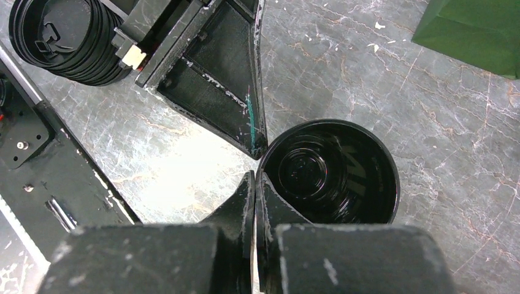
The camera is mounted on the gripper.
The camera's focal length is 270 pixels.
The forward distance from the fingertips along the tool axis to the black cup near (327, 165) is 5.9 centimetres.
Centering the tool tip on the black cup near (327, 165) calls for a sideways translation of 6.5 centimetres right.
